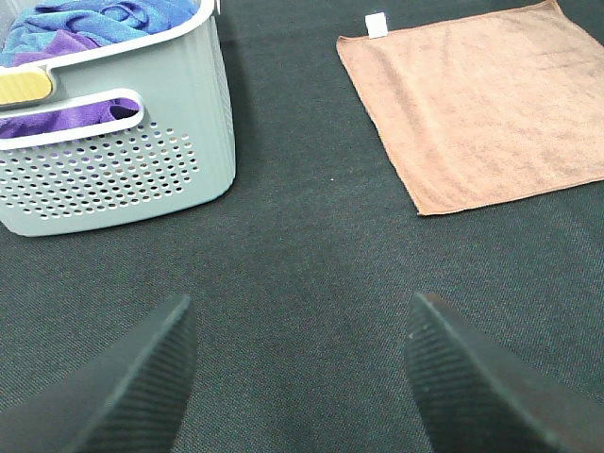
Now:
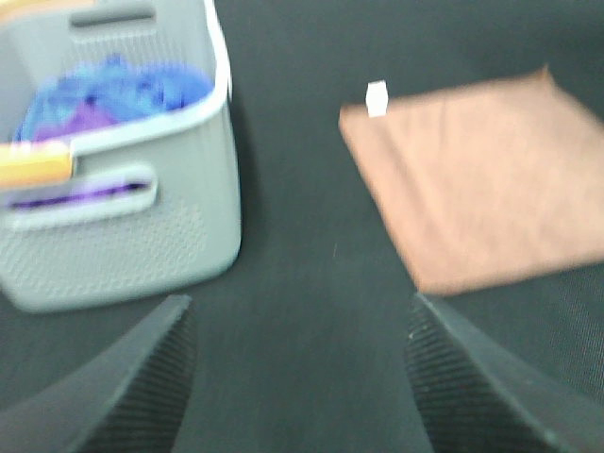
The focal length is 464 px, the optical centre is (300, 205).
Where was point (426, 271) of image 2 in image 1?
[425, 196]
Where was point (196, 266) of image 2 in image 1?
[190, 193]
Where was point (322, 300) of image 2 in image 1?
[319, 226]
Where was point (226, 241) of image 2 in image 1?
[218, 166]
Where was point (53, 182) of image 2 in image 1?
[32, 98]
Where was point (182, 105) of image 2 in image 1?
[168, 28]
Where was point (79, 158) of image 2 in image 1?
[57, 72]
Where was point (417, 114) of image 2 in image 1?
[419, 38]
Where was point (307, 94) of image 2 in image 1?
[302, 19]
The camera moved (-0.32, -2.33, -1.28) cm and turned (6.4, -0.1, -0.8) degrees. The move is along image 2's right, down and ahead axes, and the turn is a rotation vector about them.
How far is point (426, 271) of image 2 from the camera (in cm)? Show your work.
Same point in image 1: (425, 196)
Lens distortion: small
Without the rotation = (425, 196) rotated by (-6.4, 0.1, 0.8) degrees = (426, 250)
Disparity in y = 250 - 271 = -21 px
Pixels from centre = 250 - 205 = 45 px
Depth = (focal length * move down - pixels from centre * move ahead) / disparity = (464 * (-2.33) - 45 * (-1.28)) / (-21) = (-1081.12 - (-57.6)) / (-21) = -1023.52 / (-21) = 48.7 cm
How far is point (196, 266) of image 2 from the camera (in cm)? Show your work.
Same point in image 1: (190, 193)
Lens distortion: small
Without the rotation = (190, 193) rotated by (-6.4, 0.1, 0.8) degrees = (190, 243)
Disparity in y = 243 - 266 = -23 px
Pixels from centre = 243 - 205 = 38 px
Depth = (focal length * move down - pixels from centre * move ahead) / disparity = (464 * (-2.33) - 38 * (-1.28)) / (-23) = (-1081.12 - (-48.64)) / (-23) = -1032.48 / (-23) = 44.9 cm
